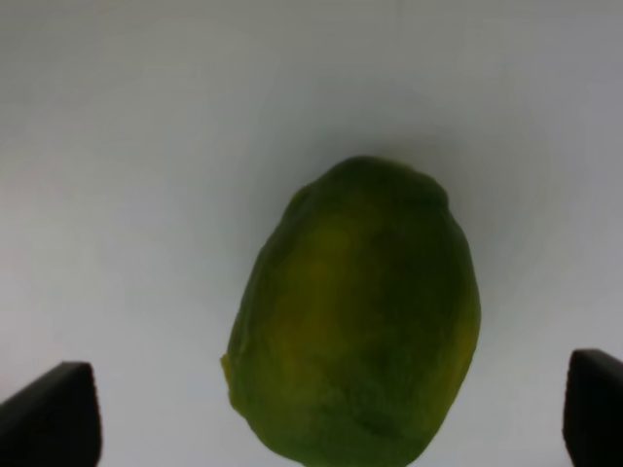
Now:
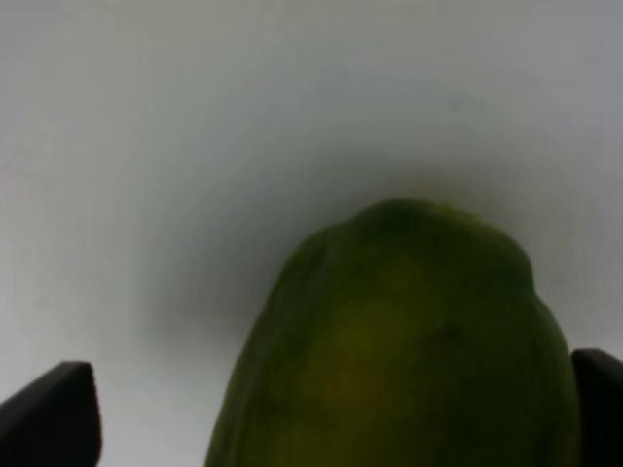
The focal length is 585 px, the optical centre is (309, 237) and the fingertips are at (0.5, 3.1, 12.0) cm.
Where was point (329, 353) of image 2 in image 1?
[305, 249]
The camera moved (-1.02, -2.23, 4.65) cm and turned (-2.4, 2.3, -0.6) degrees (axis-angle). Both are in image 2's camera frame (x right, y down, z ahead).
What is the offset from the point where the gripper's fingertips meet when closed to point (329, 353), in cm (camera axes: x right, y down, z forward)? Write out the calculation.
Same point in image 1: (305, 249)
Lens distortion: small
With the camera's turn undone = (305, 249) rotated by (2.4, -2.3, 0.6) degrees = (281, 224)
Parallax in y = 224 − 353 = -129 px
Pixels from centre = 224 − 237 = -13 px
Depth = (focal length × move down − pixels from centre × move ahead) ÷ parallax = (585 × (-2.23) − (-13) × 4.65) ÷ (-129) = (-1304.55 − (-60.45)) ÷ (-129) = -1244.1 ÷ (-129) = 9.6 cm
Right of the camera = (x − centre x) × depth ÷ focal length = (329 − 309) × 9.6 ÷ 585 = 0.3 cm
Down from the camera = (y − centre y) × depth ÷ focal length = (353 − 237) × 9.6 ÷ 585 = 1.9 cm
From the fingertips = (right, down, depth) − fingertips = (0.3, 1.9, 9.6) − (0.5, 3.1, 12.0) = (-0.2, -1.2, -2.4) cm
Between the fingers? no
